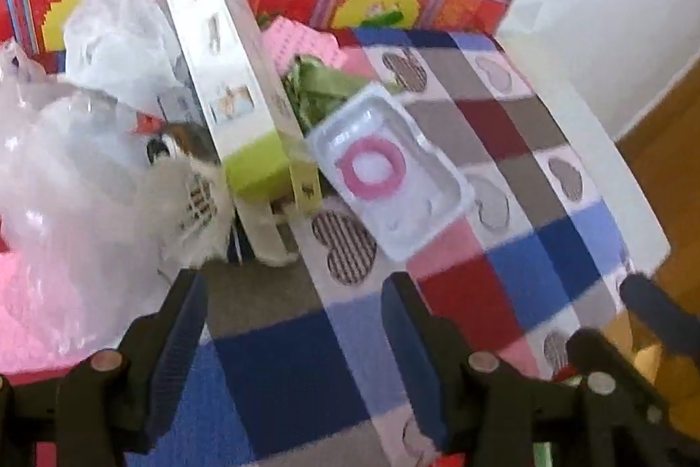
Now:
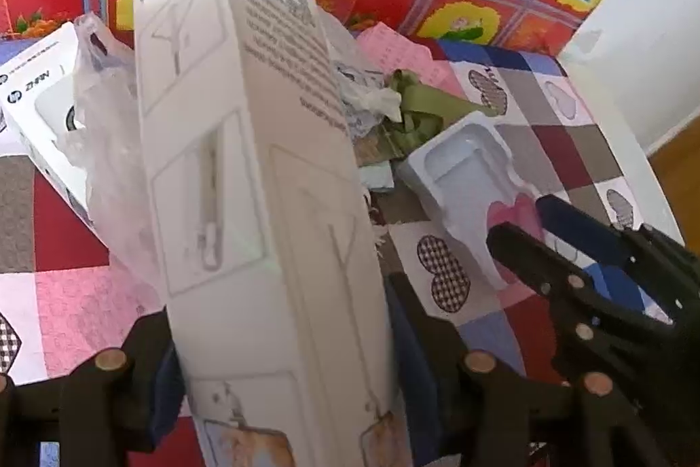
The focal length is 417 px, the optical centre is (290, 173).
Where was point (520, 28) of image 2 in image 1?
[444, 7]
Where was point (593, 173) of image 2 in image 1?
[530, 142]
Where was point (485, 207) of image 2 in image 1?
[389, 180]
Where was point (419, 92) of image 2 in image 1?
[319, 75]
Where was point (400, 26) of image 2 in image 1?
[311, 19]
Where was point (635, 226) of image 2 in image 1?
[584, 191]
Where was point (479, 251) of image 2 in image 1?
[381, 222]
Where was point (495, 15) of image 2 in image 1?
out of view
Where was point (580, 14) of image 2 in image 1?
out of view
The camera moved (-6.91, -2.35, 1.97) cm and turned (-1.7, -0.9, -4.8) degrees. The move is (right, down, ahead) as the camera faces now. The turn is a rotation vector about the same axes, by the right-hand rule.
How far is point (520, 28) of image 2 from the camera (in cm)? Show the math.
Match in image 1: (444, 7)
Lens distortion: too large to triangulate
Estimated depth ≈ 43.6 cm
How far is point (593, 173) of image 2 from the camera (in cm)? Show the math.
Match in image 1: (530, 142)
Lens distortion: too large to triangulate
Estimated depth ≈ 38.6 cm
